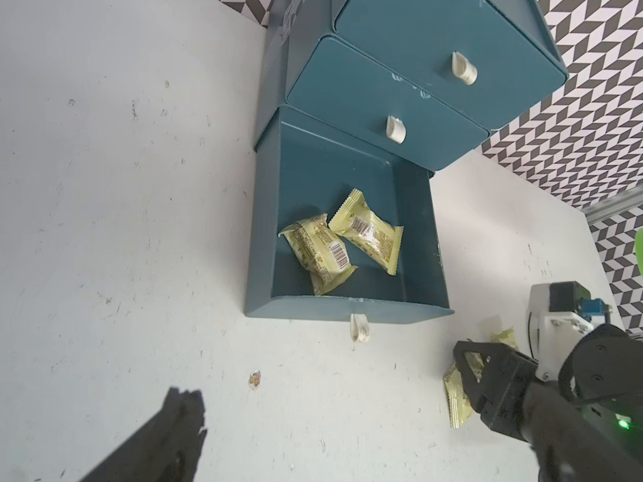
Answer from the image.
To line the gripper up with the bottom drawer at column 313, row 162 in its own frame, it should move 3.3 cm left and 5.6 cm down.
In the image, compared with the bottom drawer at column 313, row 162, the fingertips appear lower.
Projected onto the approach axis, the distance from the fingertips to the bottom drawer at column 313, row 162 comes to 31.3 cm.
